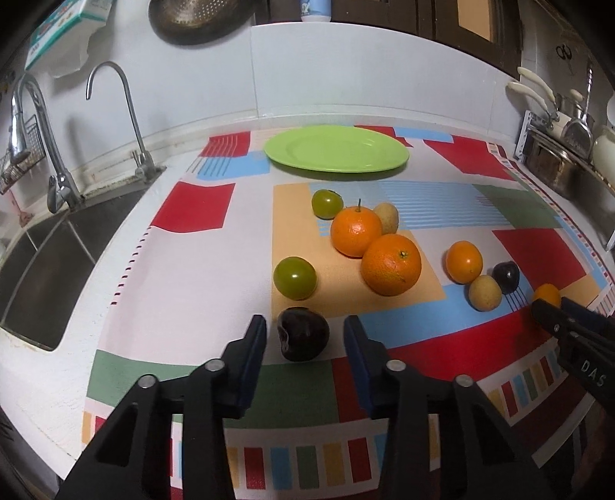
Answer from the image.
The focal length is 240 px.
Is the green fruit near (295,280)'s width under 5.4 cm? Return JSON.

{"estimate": true}

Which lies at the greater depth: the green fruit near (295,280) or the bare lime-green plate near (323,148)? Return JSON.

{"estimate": "bare lime-green plate"}

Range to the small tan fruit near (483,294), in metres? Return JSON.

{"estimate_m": 0.127}

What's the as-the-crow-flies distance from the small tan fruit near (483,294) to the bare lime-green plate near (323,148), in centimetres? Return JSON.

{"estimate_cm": 31.0}

